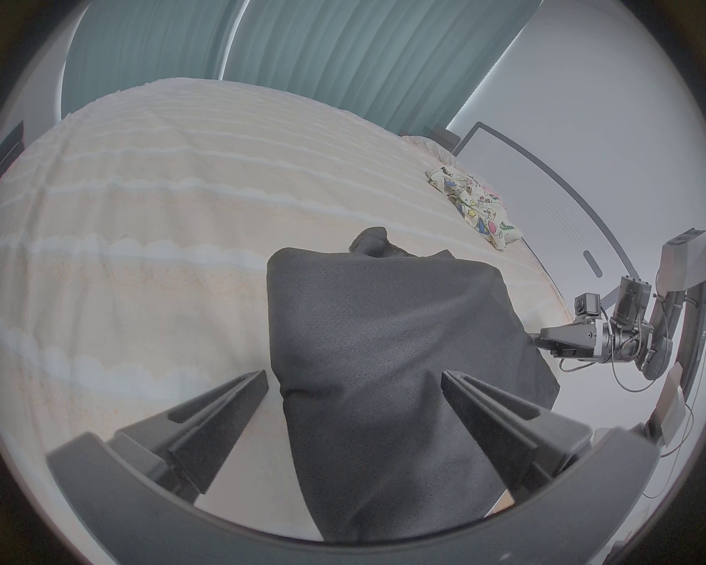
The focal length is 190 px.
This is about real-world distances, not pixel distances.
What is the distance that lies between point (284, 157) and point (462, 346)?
0.278 meters

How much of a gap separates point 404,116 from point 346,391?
1890 millimetres

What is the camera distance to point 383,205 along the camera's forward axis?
0.799 feet

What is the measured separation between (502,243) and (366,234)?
0.461 meters

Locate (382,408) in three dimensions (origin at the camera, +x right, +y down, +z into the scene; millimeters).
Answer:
(14, 58, 77)

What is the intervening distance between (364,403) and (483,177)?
1549 mm

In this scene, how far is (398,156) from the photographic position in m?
0.536

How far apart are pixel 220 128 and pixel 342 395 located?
36.3 cm

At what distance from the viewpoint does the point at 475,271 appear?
185 mm

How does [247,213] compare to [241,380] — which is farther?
[247,213]

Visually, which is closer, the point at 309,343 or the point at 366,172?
the point at 309,343

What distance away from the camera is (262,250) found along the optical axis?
0.395 ft

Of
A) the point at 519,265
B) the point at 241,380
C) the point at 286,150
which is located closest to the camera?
the point at 241,380

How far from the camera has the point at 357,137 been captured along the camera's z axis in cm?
47.6

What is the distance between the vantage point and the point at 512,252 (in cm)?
55.7

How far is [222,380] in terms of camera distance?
0.070 m

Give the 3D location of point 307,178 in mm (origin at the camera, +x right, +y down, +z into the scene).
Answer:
(-52, -121, 202)

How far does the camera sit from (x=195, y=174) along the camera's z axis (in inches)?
5.08

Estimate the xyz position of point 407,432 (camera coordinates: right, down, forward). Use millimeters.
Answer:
(26, 71, 74)

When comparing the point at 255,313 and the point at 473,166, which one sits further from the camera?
the point at 473,166

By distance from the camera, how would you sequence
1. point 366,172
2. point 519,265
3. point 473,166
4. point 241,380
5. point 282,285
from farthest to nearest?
point 473,166 > point 519,265 > point 366,172 > point 282,285 > point 241,380

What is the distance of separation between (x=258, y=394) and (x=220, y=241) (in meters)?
0.096

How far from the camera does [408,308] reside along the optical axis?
0.112 meters
